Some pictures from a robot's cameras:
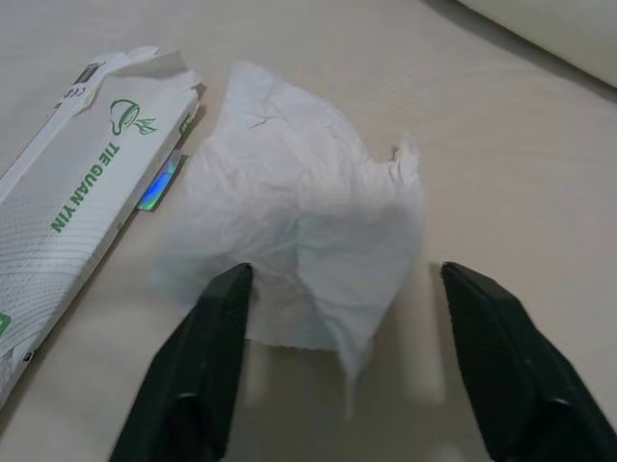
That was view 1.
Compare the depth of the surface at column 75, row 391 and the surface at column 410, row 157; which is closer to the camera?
surface at column 75, row 391
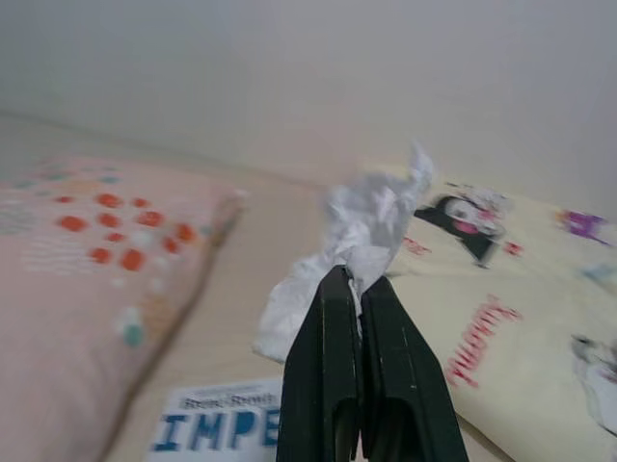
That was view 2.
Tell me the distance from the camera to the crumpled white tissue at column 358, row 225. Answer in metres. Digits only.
0.126
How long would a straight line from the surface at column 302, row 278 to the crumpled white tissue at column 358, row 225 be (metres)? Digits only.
0.025
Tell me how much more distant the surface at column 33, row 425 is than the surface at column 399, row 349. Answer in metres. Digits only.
0.219
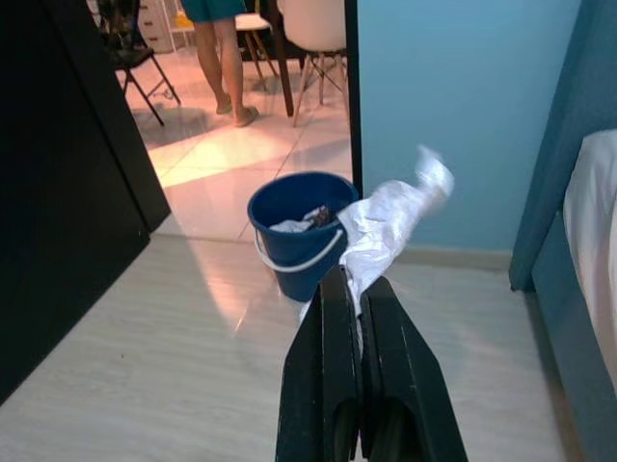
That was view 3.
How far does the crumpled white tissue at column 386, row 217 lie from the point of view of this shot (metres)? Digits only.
0.107
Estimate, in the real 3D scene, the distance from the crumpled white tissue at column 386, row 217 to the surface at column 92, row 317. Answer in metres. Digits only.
1.241
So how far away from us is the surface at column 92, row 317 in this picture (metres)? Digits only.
1.131
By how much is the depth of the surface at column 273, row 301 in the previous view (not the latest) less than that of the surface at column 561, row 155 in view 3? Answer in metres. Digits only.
0.658
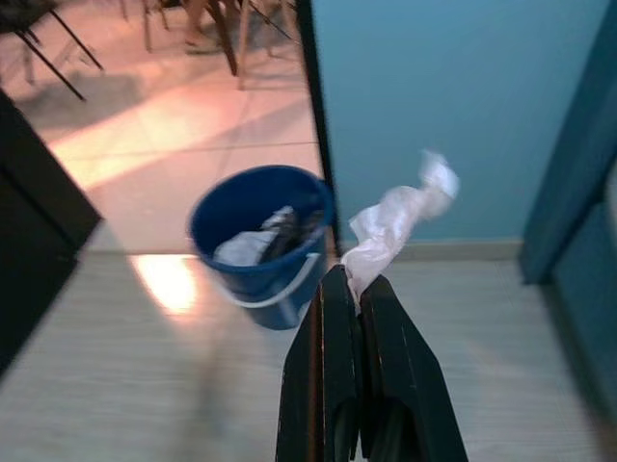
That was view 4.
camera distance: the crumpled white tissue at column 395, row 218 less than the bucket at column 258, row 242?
Yep
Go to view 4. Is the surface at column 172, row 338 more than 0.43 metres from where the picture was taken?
Yep
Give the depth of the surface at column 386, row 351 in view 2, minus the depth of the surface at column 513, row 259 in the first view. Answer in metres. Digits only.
-0.044
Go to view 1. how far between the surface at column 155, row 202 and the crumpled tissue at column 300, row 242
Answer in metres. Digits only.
0.047
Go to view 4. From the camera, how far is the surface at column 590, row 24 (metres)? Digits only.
0.537
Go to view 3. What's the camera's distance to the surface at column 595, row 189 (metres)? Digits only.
0.663
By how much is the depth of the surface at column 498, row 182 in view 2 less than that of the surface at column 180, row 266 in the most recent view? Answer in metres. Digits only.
0.225
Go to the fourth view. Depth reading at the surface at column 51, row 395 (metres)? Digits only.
0.868
